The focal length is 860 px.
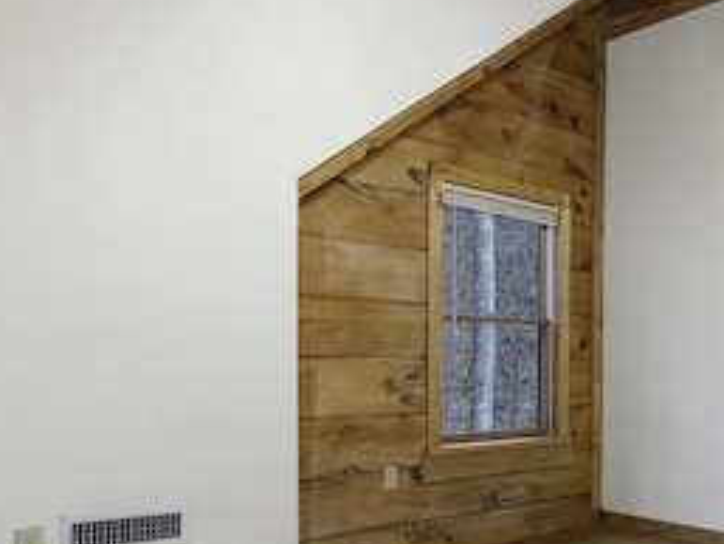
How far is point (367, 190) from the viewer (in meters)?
3.90

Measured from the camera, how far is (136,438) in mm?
2937

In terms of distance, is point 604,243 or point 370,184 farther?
point 604,243

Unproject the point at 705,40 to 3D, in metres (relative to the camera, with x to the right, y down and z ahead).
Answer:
(1.76, -1.18, 4.30)

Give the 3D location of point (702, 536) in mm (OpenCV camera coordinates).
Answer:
(1722, 1338, 4013)

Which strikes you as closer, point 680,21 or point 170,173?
point 170,173

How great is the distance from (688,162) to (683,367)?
3.51ft

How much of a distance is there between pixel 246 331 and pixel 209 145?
2.13ft

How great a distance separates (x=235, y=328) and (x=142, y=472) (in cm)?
58

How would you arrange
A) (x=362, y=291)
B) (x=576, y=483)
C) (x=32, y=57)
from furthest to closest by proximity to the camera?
(x=576, y=483) → (x=362, y=291) → (x=32, y=57)

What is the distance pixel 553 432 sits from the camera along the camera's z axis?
4.53 metres

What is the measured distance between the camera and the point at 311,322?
12.1 feet

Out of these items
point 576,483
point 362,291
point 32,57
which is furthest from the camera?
point 576,483

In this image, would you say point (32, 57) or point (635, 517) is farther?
point (635, 517)

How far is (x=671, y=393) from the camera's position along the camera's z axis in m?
4.27

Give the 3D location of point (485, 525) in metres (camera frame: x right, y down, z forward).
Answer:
(0.62, 1.27, 4.16)

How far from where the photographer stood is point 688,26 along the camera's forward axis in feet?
14.4

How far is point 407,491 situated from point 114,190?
183 centimetres

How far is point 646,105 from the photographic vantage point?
4593 millimetres

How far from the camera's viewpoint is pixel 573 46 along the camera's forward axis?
479 centimetres

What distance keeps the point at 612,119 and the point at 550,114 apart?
42cm

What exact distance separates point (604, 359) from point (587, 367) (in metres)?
0.11

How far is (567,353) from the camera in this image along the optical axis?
15.0ft
